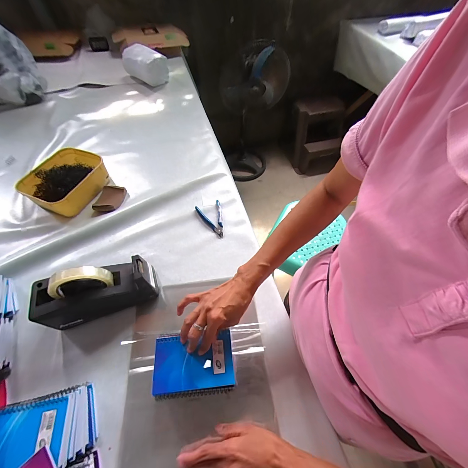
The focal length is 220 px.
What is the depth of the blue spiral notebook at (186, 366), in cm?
37.9
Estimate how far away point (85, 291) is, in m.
0.404
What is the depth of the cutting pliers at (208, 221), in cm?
59.9
